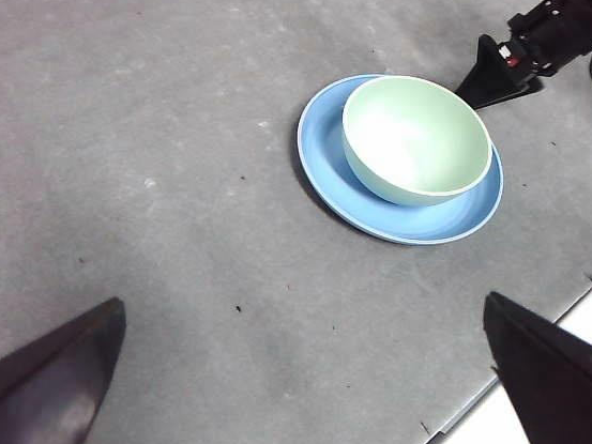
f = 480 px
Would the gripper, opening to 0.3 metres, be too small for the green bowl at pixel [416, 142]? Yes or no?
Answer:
no
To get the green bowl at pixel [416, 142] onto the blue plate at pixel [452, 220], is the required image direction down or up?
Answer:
down
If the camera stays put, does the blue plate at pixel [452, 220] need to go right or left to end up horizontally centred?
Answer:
left
